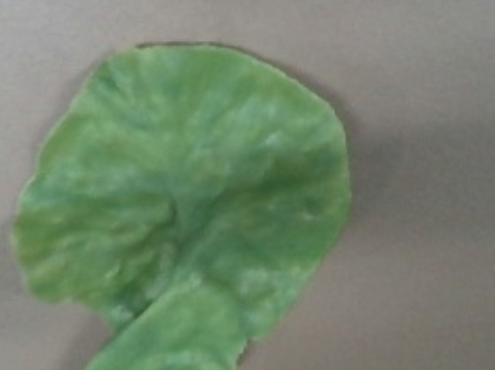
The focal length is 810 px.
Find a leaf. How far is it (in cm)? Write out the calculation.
Pixel: (184, 198)
Endpoints: (37, 160), (277, 322)
Span in pixels = √((277 − 37)² + (322 − 160)²) = 290 px
Actual span ≈ 9.9 cm
Distance = focal length × actual span / span in pixels = 810 × 9.9 / 290 = 27.7 cm
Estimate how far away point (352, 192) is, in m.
0.27
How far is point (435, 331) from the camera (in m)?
0.28
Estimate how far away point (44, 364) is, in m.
0.29
